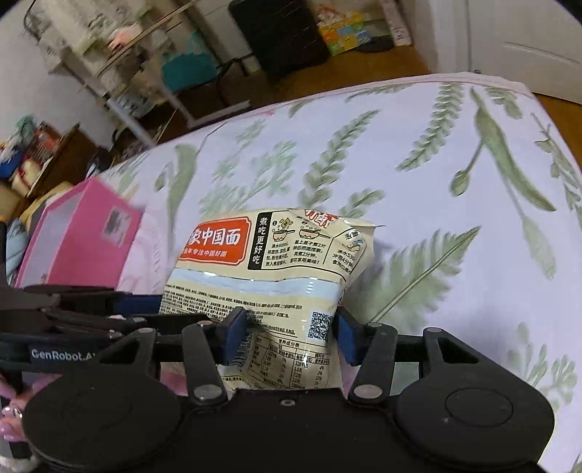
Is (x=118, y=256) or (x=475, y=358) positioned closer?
(x=475, y=358)

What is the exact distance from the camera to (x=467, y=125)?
229 millimetres

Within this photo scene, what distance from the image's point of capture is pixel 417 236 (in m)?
0.21

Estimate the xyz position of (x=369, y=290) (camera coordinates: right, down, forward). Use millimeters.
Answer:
(65, 30, 205)

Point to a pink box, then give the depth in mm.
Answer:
(78, 239), 271 mm

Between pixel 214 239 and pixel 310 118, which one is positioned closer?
pixel 214 239

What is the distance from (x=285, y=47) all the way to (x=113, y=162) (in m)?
1.08

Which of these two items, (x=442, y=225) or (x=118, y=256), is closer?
(x=442, y=225)

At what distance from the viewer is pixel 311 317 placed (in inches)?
4.98

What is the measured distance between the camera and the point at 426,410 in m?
0.05

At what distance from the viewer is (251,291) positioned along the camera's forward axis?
5.78 inches

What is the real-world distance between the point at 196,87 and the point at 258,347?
158.1cm

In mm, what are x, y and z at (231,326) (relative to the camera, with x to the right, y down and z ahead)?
(-23, 31, 110)

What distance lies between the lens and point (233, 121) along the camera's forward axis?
0.42 m

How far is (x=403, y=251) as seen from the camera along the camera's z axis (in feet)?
0.68

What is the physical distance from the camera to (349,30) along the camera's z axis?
1.10 meters

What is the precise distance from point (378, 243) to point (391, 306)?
5.5 centimetres

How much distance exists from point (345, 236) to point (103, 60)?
5.315ft
